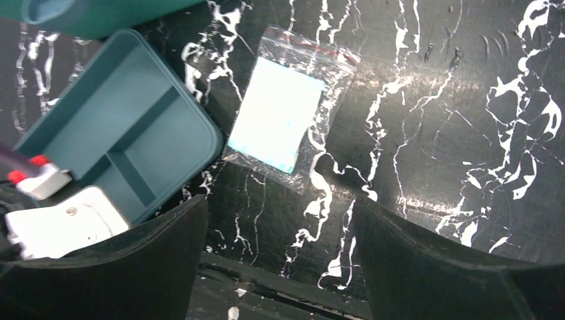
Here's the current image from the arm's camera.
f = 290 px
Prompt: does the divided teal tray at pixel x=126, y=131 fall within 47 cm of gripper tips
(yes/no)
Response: yes

